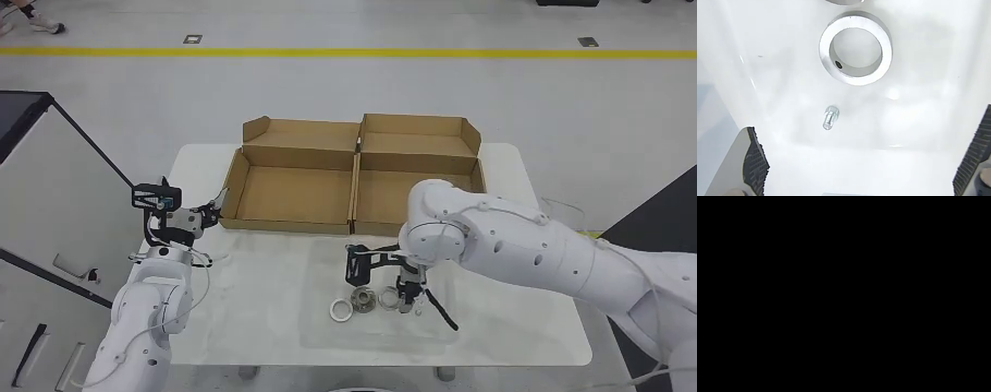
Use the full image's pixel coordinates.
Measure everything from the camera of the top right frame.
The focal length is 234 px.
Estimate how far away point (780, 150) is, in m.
0.24
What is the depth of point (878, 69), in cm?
16.8
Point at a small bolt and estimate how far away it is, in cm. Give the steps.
Pixel: (829, 117)
Endpoints: (826, 130), (834, 106)
Span in the image = √((834 - 826)² + (130 - 106)²) = 25 px
Real span ≈ 2.2 cm
Depth = focal length × real span / span in the image = 234 × 2.2 / 25 = 20.6 cm
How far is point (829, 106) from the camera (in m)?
0.20
